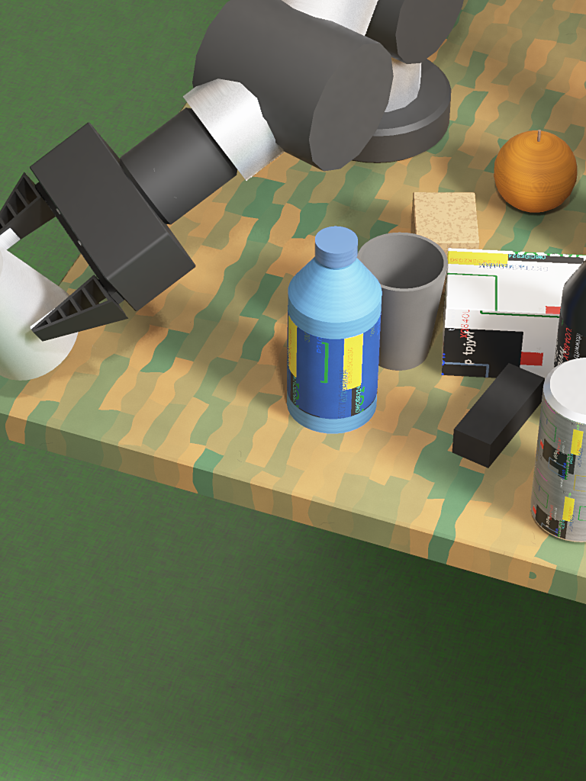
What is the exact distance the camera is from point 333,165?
1.723 m

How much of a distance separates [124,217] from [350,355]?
7.40 inches

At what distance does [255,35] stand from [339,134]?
0.296ft

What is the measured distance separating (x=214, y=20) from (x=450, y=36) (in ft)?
1.582

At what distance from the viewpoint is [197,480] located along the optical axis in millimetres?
1765

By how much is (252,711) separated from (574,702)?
1.136 ft

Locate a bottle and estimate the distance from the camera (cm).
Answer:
[333, 337], 171.6 cm

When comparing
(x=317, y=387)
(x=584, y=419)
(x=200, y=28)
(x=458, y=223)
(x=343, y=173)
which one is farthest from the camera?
(x=200, y=28)

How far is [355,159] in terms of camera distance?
79.18 inches

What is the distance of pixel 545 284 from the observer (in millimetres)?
1801

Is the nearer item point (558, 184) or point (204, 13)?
point (558, 184)

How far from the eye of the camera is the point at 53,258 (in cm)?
314.4

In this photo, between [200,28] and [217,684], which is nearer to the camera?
[217,684]

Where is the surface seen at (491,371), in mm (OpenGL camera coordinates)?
(148, 15, -1821)

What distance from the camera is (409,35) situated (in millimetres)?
1933

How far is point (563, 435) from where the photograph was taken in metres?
1.637

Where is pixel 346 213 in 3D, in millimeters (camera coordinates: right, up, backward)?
(44, 144, -1968)

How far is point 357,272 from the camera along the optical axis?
1708 mm
